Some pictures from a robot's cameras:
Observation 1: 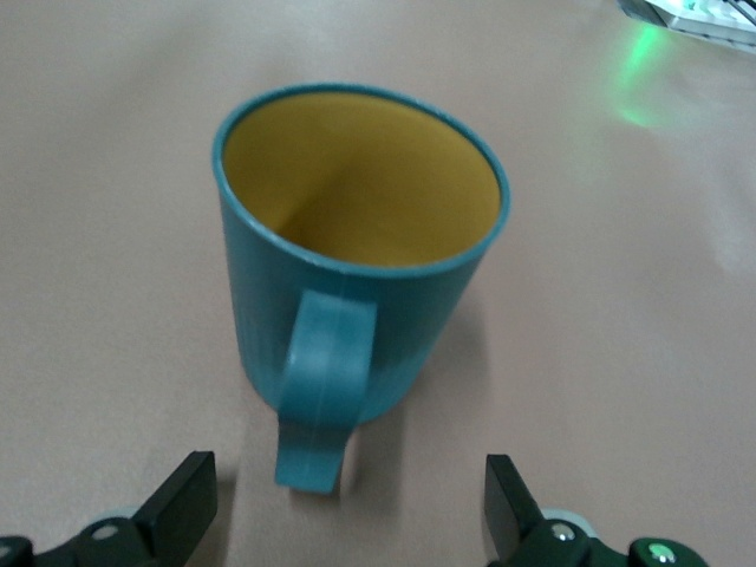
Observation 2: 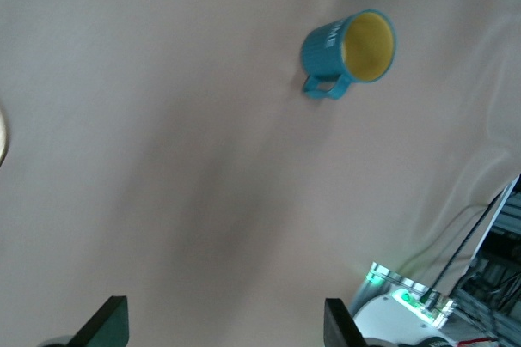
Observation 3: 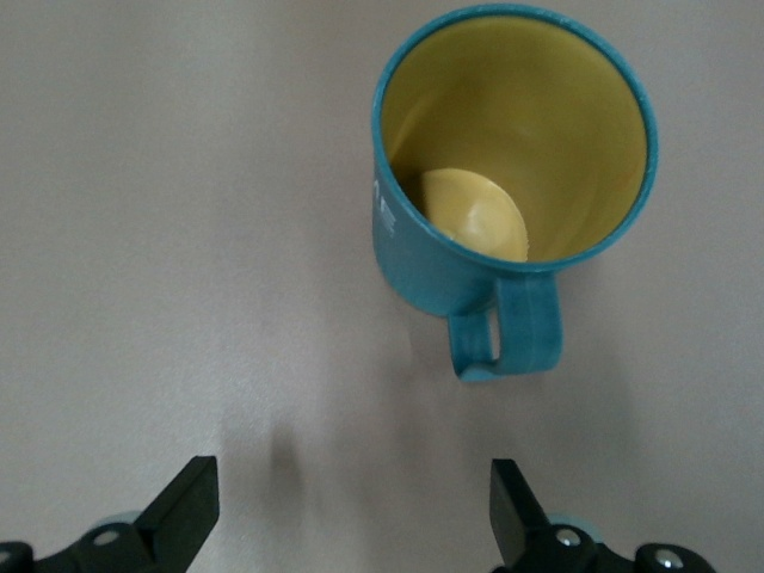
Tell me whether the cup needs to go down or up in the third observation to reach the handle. down
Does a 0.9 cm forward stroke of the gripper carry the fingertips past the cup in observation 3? no
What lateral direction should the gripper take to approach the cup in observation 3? right
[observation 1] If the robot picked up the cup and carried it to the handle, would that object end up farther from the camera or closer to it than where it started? closer
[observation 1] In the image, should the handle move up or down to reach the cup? up
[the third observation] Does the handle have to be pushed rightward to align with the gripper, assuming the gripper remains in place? no
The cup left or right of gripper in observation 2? right
